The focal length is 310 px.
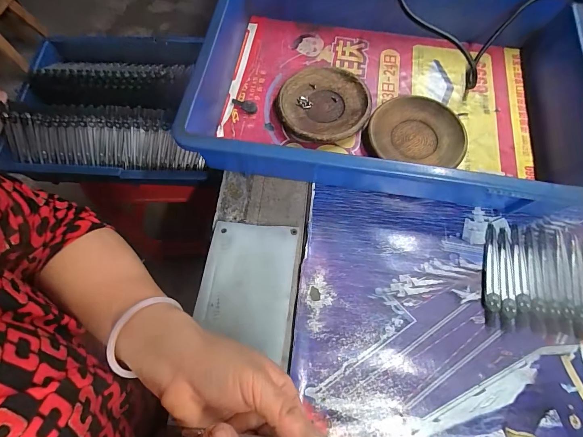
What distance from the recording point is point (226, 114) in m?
0.397

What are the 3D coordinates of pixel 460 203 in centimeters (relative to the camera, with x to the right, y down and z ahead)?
(19.7, -1.8, 36.4)

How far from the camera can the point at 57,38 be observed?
55.9 centimetres

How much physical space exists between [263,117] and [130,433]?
0.357m

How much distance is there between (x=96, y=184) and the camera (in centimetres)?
55.9

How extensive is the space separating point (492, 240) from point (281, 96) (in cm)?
30.0

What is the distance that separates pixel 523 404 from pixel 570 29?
1.367 ft

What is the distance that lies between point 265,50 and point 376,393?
44.2cm

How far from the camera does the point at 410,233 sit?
1.165 feet

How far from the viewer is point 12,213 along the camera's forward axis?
24.3 cm

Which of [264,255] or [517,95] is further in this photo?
[517,95]

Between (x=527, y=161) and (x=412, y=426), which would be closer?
(x=412, y=426)

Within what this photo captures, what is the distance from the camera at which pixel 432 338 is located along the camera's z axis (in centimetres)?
31.5

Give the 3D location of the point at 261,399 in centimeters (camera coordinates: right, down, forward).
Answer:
(-2.0, 12.3, 21.1)

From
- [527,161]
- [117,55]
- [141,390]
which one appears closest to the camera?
[141,390]

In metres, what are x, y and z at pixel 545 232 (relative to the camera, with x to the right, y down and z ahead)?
(0.288, 0.016, 0.353)

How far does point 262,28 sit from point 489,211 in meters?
0.390

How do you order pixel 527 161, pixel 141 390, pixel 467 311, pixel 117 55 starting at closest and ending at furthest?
pixel 141 390, pixel 467 311, pixel 527 161, pixel 117 55

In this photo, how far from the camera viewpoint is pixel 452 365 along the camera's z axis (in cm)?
30.8

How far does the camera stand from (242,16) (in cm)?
44.9

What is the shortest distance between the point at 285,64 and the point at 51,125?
0.382 metres

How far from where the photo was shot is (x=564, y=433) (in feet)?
0.936

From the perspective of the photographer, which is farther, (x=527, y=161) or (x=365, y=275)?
(x=527, y=161)
